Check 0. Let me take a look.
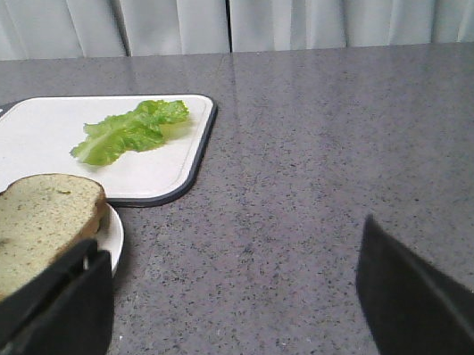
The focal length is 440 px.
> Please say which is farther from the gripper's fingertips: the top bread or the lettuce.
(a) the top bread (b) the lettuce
b
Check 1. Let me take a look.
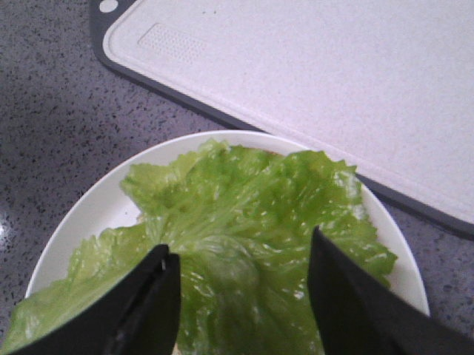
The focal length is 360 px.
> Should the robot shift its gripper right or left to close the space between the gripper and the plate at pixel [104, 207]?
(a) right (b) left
b
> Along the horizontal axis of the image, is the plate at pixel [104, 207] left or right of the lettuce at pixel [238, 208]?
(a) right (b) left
b
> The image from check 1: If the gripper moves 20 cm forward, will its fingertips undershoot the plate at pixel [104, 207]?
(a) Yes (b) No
b
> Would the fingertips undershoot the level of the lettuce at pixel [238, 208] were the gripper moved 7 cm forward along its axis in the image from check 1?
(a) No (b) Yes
a
